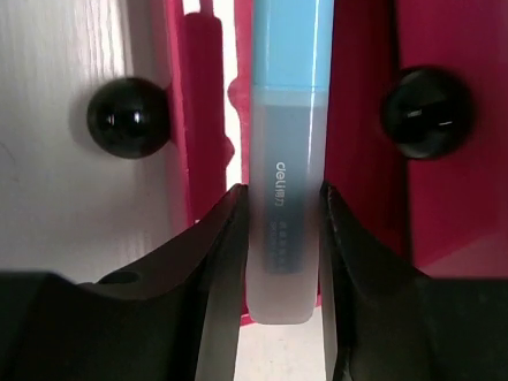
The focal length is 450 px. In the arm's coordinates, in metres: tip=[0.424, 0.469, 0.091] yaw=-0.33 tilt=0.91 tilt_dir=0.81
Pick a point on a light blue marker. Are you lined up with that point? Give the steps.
Light blue marker: pixel (289, 115)
Where the gripper would land if it went straight down: (285, 193)
Gap right in the picture ≈ -0.008 m
Gap up in the picture ≈ 0.027 m
Picture right, in the arm's axes = (cos(yaw), sin(yaw)) = (cos(-0.33), sin(-0.33)) = (0.946, -0.324)
Picture up, in the arm's axes = (-sin(yaw), cos(yaw)) = (0.324, 0.946)
Move = gap right × picture right + gap up × picture up = -0.008 × (0.946, -0.324) + 0.027 × (0.324, 0.946) = (0.001, 0.028) m
Goal = tip + move = (0.424, 0.469) + (0.001, 0.028) = (0.425, 0.497) m
Length of the move = √(0.001² + 0.028²) = 0.028 m
Lined up (within 0.02 m)? 0.028 ≥ 0.02, so no
